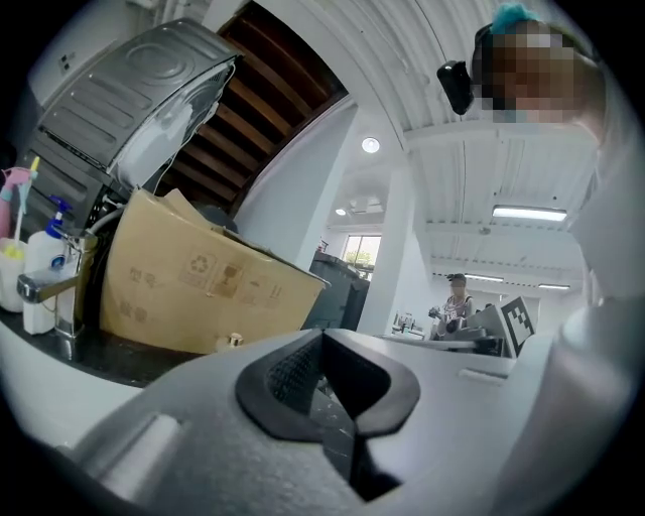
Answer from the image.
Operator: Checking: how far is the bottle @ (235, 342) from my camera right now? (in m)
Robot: 0.245 metres.
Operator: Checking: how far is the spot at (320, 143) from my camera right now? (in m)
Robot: 1.139 metres.
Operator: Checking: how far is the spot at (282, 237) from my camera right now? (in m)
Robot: 0.882 metres.
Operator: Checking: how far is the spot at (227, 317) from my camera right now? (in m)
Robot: 0.292 metres.
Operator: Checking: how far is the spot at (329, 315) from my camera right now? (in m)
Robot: 1.076 metres.
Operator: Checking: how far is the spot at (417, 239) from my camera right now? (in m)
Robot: 2.891 metres.
